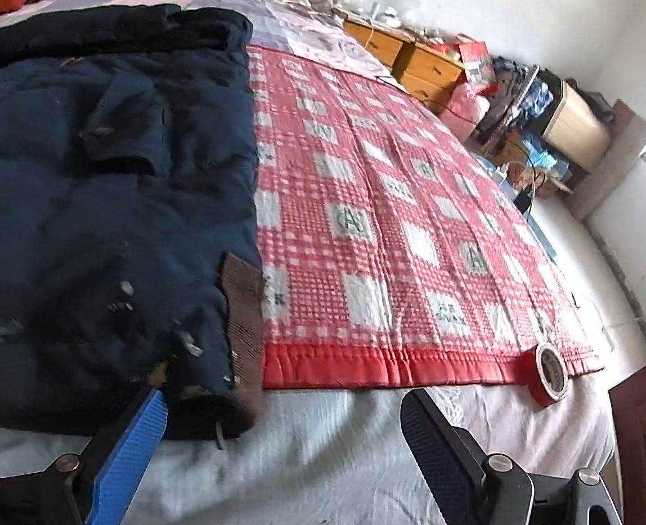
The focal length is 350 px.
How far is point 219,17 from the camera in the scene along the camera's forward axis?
1.454 feet

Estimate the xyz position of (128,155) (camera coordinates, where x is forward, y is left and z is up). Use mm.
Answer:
(204, 131, 77)

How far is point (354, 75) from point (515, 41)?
2.286m

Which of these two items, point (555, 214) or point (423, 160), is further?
point (555, 214)

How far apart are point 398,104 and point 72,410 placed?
29.14 inches

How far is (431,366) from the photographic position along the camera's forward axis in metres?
0.235

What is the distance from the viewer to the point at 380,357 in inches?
8.85

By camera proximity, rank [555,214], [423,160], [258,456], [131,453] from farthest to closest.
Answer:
[555,214]
[423,160]
[258,456]
[131,453]

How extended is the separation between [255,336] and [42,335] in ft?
0.326

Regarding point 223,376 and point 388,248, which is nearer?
point 223,376

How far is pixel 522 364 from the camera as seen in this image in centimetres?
28.5

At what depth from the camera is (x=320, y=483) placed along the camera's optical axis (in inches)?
6.17

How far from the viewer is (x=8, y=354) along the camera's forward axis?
9.9 centimetres

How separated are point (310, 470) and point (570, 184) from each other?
3.083m

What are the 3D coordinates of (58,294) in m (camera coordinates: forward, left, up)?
(0.119, 0.115, -0.011)

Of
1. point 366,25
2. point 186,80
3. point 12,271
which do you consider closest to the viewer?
point 12,271

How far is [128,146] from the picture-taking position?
0.688 feet

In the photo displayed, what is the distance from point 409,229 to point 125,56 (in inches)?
16.60

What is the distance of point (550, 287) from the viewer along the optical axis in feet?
1.351

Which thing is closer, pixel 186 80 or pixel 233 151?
pixel 233 151

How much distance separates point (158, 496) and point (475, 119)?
8.042 feet

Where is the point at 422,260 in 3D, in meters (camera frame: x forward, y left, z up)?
(0.316, -0.093, 0.003)

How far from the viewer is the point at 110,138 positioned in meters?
0.216
